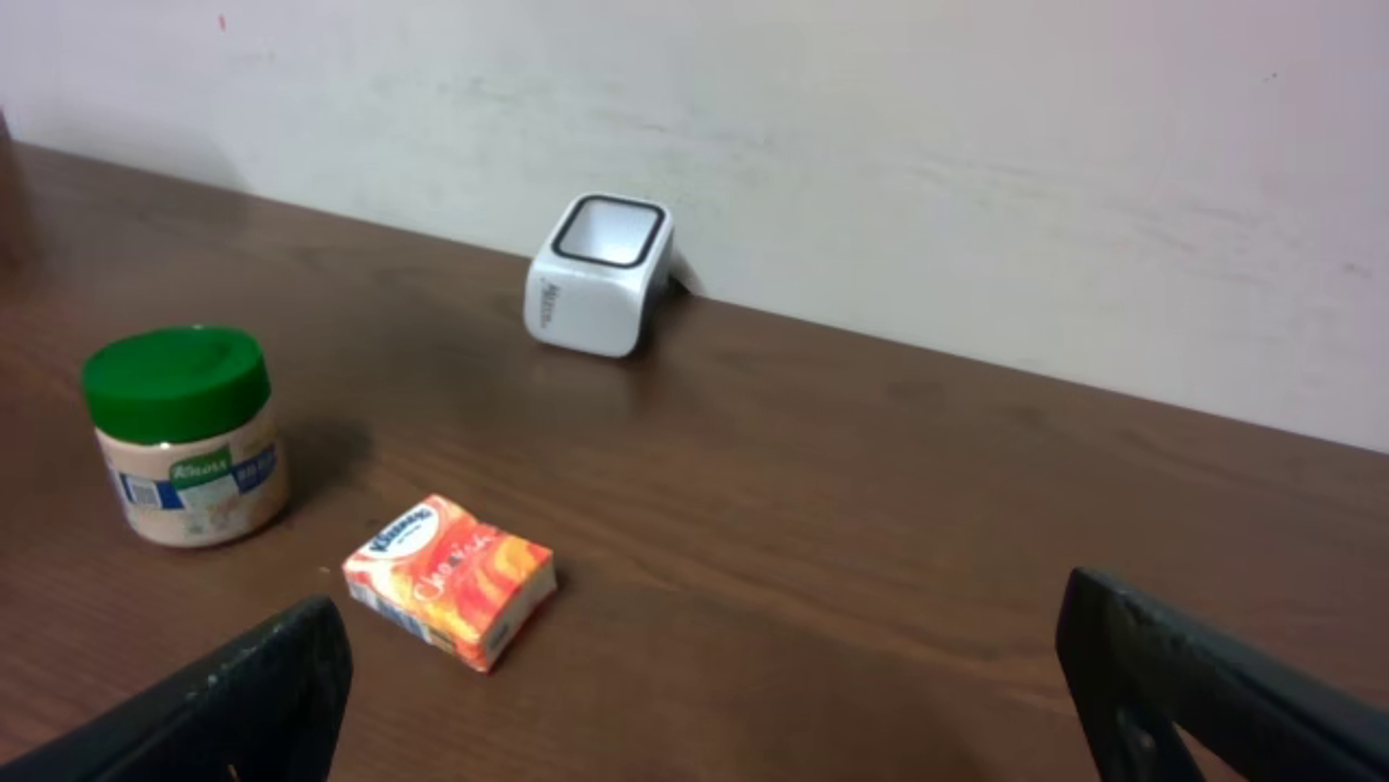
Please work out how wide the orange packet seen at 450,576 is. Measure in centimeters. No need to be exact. About 5 centimeters
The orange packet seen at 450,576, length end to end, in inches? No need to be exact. About 3 inches
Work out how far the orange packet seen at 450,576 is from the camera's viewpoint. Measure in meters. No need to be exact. About 0.28 meters
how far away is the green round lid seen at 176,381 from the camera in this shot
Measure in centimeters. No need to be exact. About 29 centimeters
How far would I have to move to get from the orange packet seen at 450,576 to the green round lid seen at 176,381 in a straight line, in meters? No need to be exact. About 0.14 meters
